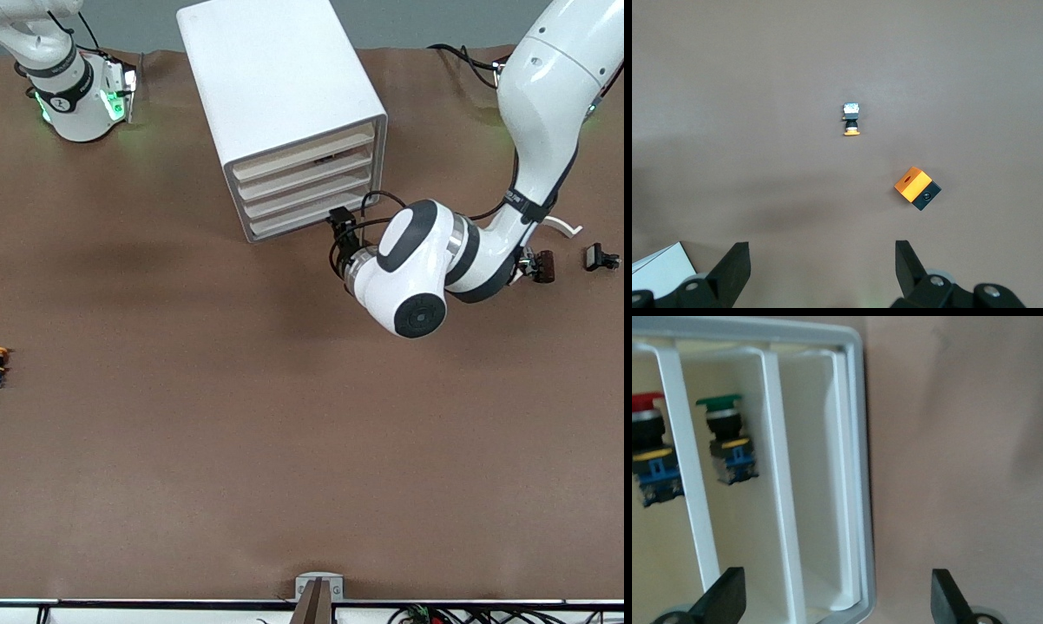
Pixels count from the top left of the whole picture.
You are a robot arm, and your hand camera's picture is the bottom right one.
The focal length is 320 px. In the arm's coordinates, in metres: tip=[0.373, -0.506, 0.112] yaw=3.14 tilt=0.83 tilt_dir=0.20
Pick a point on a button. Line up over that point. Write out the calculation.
Button: at (639, 451)
Going straight down, the gripper lands at: (956, 522)
Error right in the image ≈ -0.150 m
Error up in the image ≈ 0.062 m
Image right, in the arm's axes = (cos(yaw), sin(yaw)) = (cos(3.14), sin(3.14)) = (-1.000, 0.002)
Image up, in the arm's axes = (-sin(yaw), cos(yaw)) = (-0.002, -1.000)
Move = error right × image right + error up × image up = -0.150 × (-1.000, 0.002) + 0.062 × (-0.002, -1.000) = (0.150, -0.062) m
Target = tip + move = (0.373, -0.506) + (0.150, -0.062) = (0.523, -0.568) m
Distance to move = √(0.150² + (-0.062)²) = 0.162 m
Lined up to begin with (within 0.02 m)? 0.162 ≥ 0.02, so no
